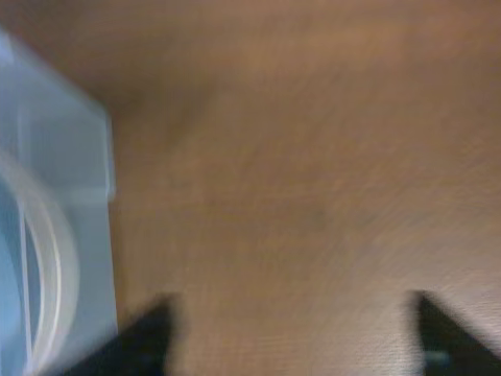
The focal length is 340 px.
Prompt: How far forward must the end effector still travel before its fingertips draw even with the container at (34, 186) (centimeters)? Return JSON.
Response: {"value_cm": 16}

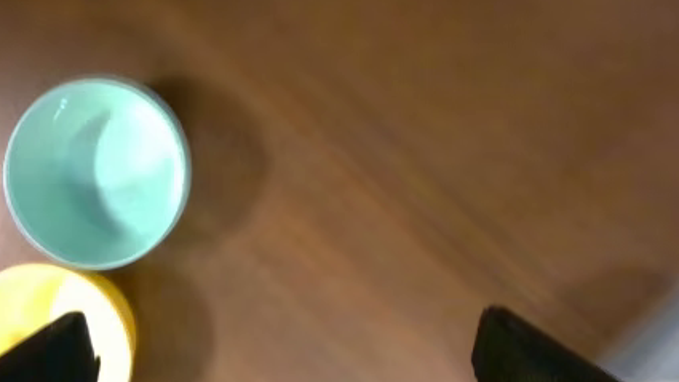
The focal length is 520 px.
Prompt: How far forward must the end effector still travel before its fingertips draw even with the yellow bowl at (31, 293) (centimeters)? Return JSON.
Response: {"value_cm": 22}

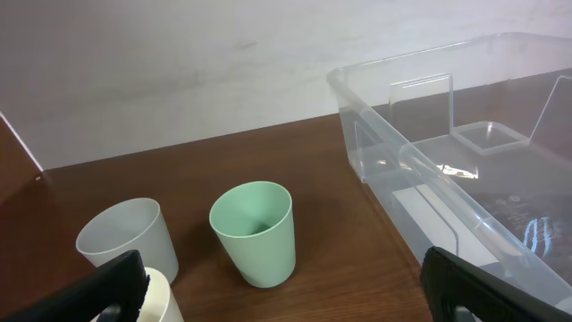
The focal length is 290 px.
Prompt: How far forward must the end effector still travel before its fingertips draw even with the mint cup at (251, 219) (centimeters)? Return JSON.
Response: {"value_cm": 18}

